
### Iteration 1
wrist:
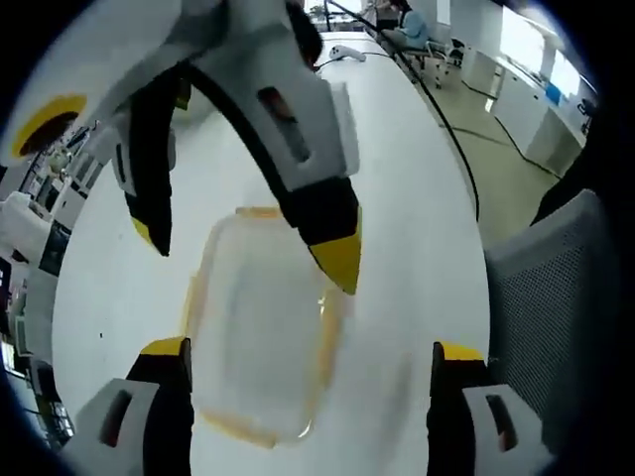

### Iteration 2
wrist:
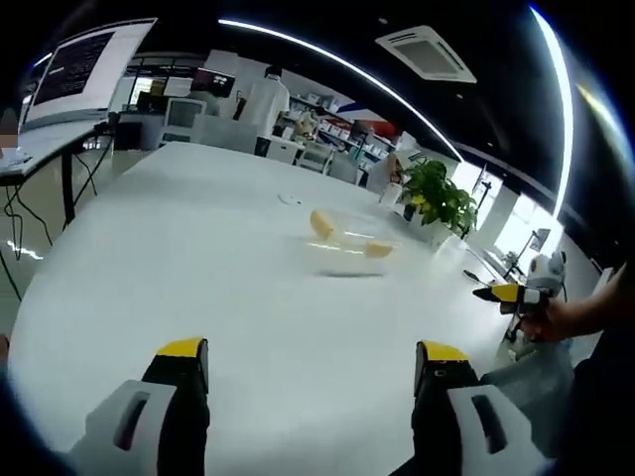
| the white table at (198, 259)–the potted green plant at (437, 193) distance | 84.3 cm |
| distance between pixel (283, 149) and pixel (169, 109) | 177.7 cm |
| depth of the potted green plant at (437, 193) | 73.4 cm |
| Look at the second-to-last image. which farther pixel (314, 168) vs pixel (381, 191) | pixel (381, 191) |
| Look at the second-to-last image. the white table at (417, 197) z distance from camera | 23.6 cm |
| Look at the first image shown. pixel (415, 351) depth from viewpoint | 16.8 cm |
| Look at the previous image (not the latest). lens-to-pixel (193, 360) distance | 18.8 cm |
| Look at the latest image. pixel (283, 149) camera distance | 289.4 cm |
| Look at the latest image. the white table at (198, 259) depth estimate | 25.3 cm |
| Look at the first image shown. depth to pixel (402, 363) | 16.5 cm |
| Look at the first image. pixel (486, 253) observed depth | 19.8 cm |
